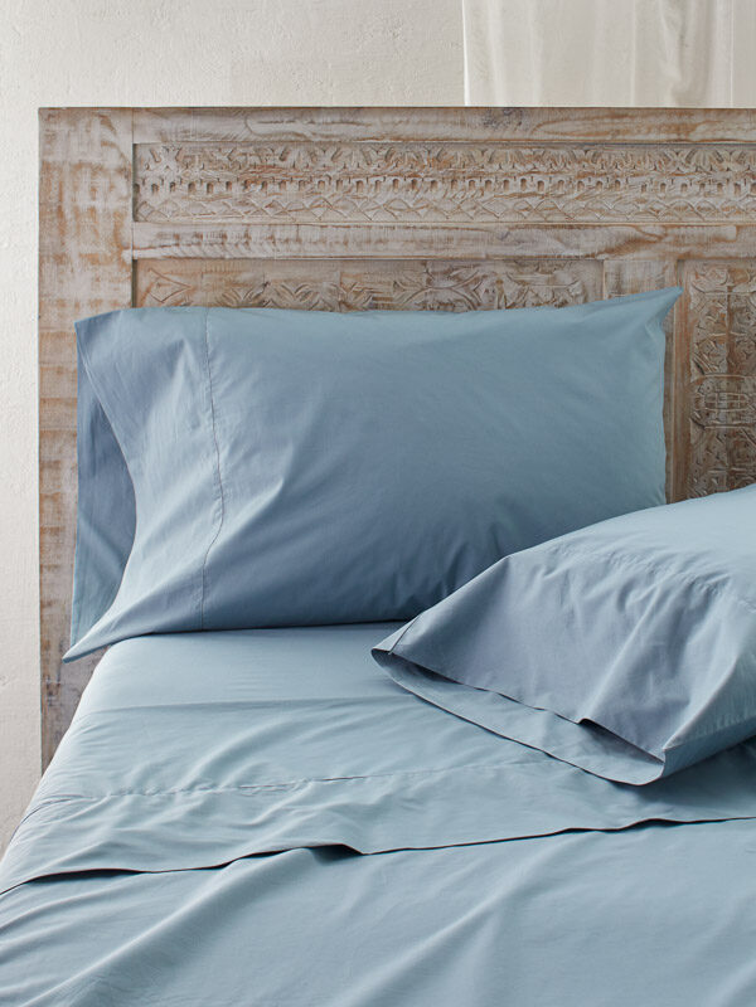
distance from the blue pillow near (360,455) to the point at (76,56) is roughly 1.07 m
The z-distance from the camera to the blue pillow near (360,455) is 1.88 m.
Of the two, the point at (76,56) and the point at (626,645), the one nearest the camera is the point at (626,645).
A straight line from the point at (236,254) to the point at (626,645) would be 1.03 m long.
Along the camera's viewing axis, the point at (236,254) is 2.23 m out.
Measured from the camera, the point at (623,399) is 2.02 m away.
